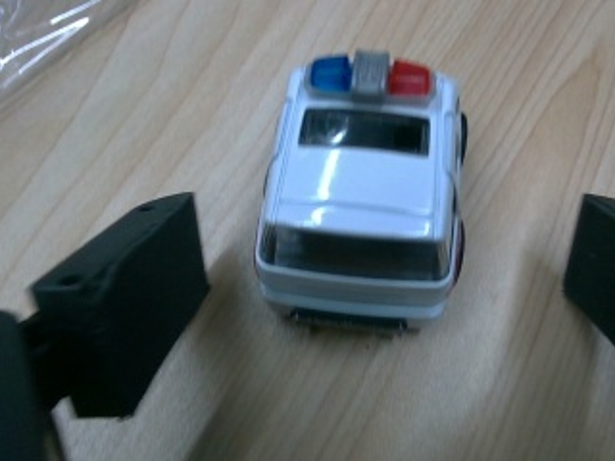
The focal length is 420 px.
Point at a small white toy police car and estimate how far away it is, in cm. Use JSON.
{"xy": [364, 202], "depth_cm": 8.1}
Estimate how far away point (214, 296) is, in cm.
9.8
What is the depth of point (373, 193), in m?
0.082
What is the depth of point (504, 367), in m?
0.094
